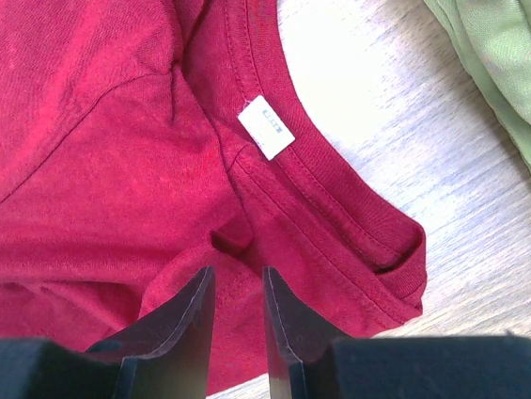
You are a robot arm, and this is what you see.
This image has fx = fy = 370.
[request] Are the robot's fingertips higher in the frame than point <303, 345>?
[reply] yes
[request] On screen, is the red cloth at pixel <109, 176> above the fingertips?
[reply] yes
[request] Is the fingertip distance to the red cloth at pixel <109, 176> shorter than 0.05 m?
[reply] no
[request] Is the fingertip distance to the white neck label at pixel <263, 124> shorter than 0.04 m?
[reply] no
